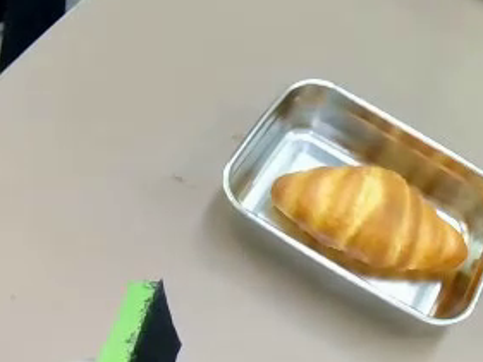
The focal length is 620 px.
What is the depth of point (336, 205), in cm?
42.5
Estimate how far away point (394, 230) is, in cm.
42.0
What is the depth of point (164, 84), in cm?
49.5
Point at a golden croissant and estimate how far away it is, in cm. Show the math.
Location: (358, 210)
Endpoints: (291, 175), (463, 260)
Size in the image = √((463 − 291)² + (260 − 175)²) = 192 px
Real size ≈ 14.0 cm
Distance = focal length × real size / size in the image = 620 × 14.0 / 192 = 45.2 cm
